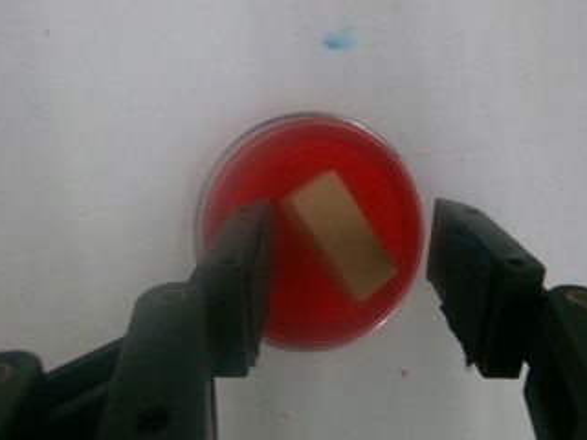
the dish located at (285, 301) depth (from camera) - 0.13 meters
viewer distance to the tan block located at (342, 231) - 0.11 meters
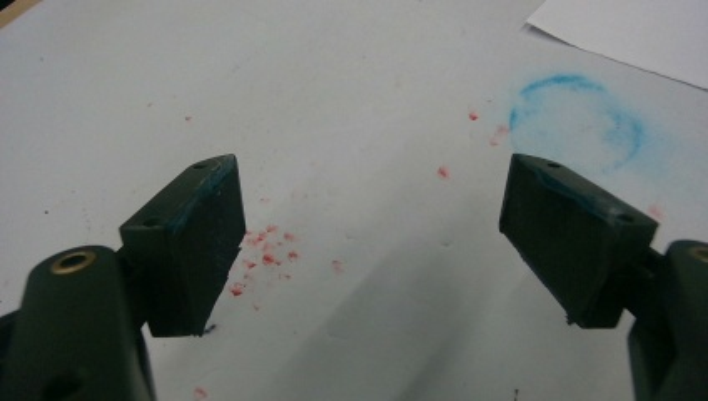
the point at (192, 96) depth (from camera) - 0.20 meters
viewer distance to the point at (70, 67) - 0.24 meters
